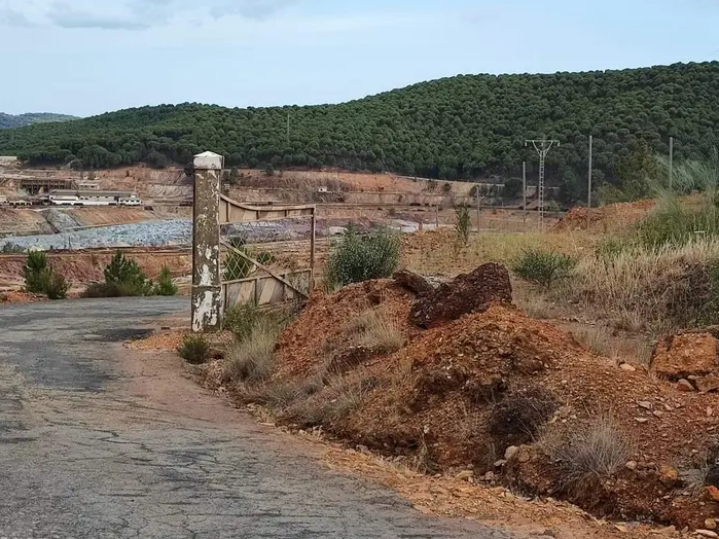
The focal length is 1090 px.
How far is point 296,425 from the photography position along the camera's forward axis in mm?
9587

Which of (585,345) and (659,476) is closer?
(659,476)

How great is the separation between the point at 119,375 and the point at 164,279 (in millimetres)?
17345

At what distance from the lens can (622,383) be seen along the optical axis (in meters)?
8.44

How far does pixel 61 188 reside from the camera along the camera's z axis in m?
75.8

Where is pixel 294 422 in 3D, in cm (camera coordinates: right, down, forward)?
(-57, 135, 966)

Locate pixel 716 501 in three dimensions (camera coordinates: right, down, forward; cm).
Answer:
(212, 138, 666)

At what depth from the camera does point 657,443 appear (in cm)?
754

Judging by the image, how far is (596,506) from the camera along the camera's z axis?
22.8 feet

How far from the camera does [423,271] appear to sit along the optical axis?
68.0 feet

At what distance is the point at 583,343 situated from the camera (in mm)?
10605

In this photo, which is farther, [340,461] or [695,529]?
[340,461]

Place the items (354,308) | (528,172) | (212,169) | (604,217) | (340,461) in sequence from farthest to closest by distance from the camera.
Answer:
(528,172), (604,217), (212,169), (354,308), (340,461)

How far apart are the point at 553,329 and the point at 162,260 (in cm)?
3293

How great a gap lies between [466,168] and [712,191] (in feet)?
175

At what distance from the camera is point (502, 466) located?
778 cm

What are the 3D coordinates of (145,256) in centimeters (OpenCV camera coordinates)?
(-826, -49, 4175)

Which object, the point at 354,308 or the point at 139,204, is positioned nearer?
the point at 354,308

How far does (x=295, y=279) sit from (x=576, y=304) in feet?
17.1

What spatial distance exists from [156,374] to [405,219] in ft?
157

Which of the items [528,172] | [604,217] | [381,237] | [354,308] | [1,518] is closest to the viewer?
[1,518]

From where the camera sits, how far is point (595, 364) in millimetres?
8925

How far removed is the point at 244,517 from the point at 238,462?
158 centimetres
